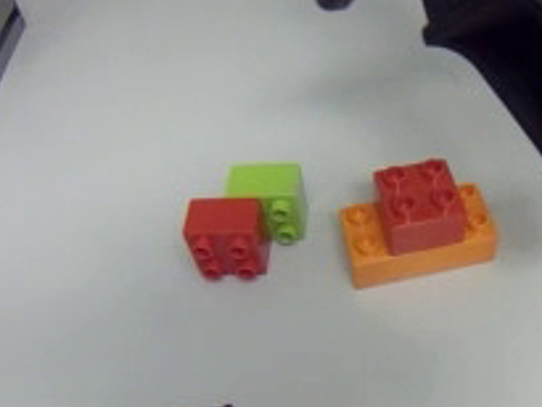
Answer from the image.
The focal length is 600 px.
### What's the range from the camera to point [342, 101]?
a) 0.17 meters
b) 0.34 meters
c) 0.09 meters
b

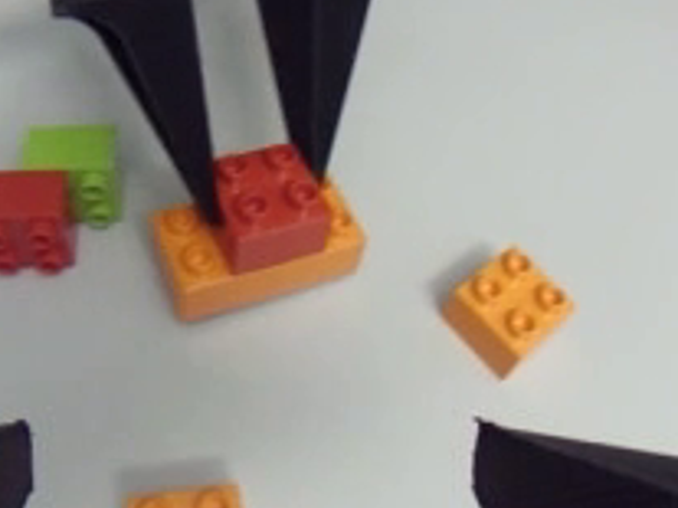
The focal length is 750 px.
### What's the range from the camera to point [676, 195]?
a) 0.31 meters
b) 0.21 meters
a

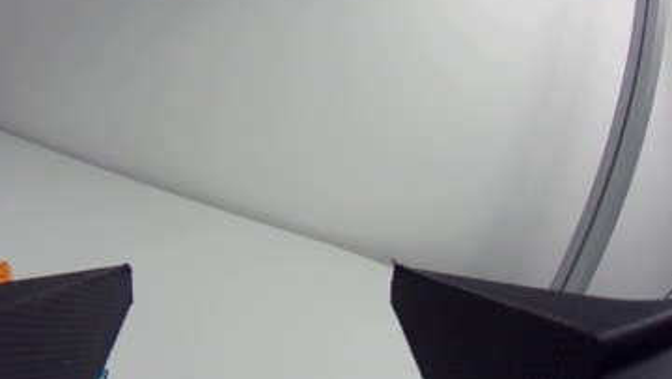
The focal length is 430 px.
### What's the range from the camera to point [447, 325]?
a) 0.24 meters
b) 0.09 meters
c) 0.15 meters
b

